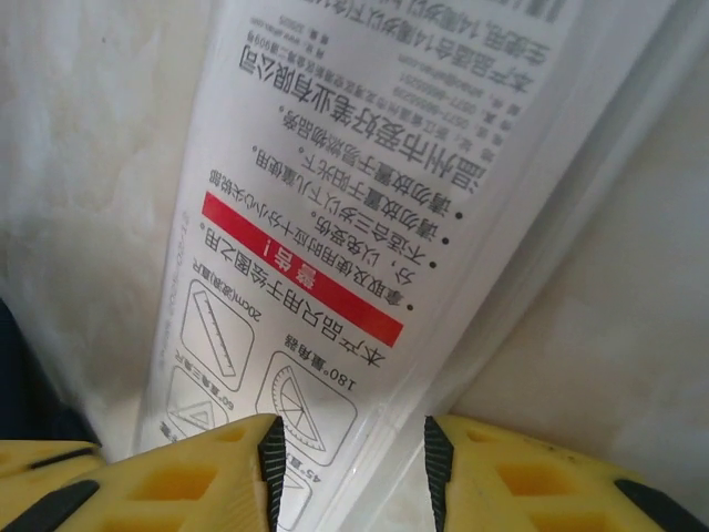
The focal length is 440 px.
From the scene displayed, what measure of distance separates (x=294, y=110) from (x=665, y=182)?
70mm

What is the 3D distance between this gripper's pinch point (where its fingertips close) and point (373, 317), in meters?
0.025

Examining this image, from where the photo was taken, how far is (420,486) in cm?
10.0

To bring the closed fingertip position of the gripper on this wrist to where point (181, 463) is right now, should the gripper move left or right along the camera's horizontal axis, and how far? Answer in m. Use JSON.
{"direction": "left", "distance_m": 0.029}

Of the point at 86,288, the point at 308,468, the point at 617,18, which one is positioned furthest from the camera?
the point at 86,288

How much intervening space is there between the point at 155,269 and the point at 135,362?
4.5cm

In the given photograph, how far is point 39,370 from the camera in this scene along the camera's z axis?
221 mm

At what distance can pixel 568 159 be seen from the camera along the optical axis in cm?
6.9

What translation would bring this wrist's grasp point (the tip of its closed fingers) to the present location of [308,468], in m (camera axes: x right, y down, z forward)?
(-0.013, 0.020, 0.028)

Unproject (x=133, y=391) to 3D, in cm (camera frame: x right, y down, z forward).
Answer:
(-8.7, 4.7, 16.9)

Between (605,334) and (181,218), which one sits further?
(181,218)

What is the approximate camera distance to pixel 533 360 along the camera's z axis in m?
0.079

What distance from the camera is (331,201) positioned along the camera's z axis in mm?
95

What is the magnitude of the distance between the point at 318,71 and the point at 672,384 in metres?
0.085

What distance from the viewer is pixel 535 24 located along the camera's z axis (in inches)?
2.62

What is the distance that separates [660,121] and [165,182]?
120 mm

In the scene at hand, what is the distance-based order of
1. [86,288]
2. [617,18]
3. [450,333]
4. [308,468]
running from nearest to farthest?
[617,18] → [450,333] → [308,468] → [86,288]

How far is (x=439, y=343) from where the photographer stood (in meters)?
0.088

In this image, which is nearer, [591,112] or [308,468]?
[591,112]

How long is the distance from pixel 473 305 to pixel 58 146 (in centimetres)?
16.2

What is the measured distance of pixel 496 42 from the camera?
7.0 centimetres

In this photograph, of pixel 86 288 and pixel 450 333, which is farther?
pixel 86 288

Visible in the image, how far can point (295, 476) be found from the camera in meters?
0.124

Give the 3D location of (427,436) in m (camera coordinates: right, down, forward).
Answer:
(0.015, 0.035, 0.092)

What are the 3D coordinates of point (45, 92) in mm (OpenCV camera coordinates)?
(-112, -65, 156)

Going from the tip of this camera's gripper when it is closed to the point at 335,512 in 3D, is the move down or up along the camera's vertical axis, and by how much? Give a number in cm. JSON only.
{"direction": "down", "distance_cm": 3.0}

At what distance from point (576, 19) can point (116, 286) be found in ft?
0.520
